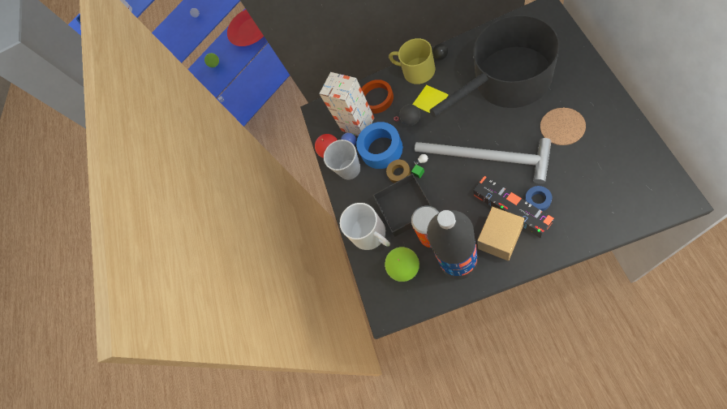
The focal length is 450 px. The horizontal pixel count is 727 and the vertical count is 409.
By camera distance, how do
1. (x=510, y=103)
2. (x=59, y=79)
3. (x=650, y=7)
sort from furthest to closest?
(x=59, y=79), (x=510, y=103), (x=650, y=7)

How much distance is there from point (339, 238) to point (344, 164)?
886 millimetres

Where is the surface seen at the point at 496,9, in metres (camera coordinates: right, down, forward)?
(0.443, -0.651, 1.499)

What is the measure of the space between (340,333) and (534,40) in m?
1.05

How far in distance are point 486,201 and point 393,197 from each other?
23.2 centimetres

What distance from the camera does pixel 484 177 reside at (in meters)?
1.08

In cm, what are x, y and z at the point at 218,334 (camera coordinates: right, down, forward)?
(-24.9, 22.4, 77.3)

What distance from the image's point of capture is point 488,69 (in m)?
1.22

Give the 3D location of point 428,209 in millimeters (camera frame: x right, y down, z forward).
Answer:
(144, 12, 1000)

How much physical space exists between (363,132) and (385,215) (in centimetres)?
23.3

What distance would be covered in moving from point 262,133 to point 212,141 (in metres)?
1.36

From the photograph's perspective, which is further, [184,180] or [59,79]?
[59,79]

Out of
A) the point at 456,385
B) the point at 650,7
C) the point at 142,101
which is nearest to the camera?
the point at 142,101

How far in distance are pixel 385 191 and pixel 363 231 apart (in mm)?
118

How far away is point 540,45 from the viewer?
1.17 m

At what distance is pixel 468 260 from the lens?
0.92 metres

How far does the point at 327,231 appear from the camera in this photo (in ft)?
6.22

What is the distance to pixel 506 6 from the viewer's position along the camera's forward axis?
1.50 m

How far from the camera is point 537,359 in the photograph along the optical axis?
1689 millimetres

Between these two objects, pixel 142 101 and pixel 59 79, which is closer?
pixel 142 101

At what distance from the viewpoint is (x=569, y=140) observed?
3.586 ft

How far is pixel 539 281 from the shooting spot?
178.5cm
